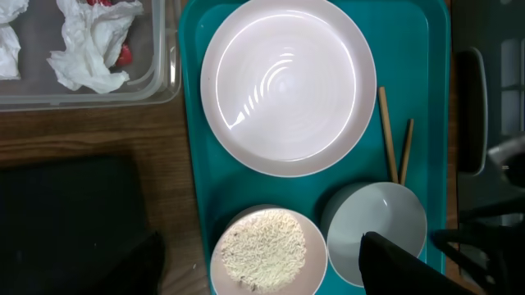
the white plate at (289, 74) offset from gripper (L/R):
right: 1.1 inches
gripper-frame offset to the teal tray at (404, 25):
right: 6.5 inches, up: 2.6 inches and forward: 10.7 inches
